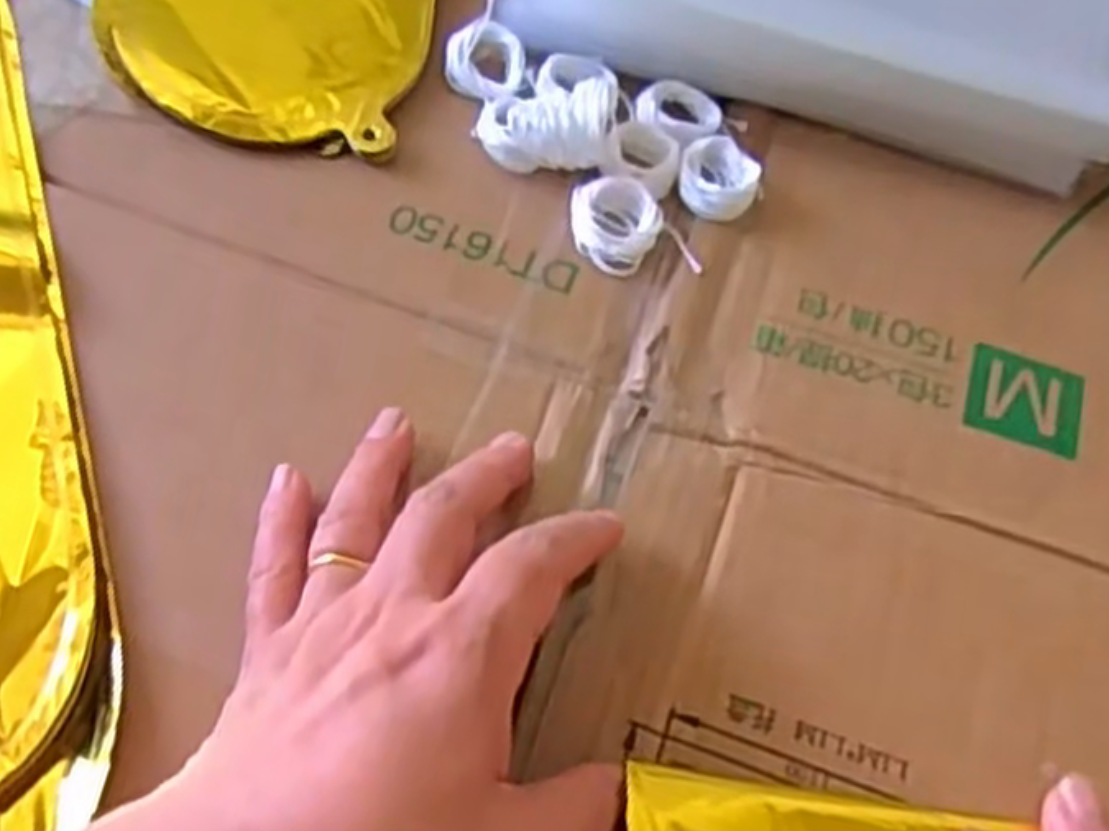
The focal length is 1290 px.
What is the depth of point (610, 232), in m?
0.413
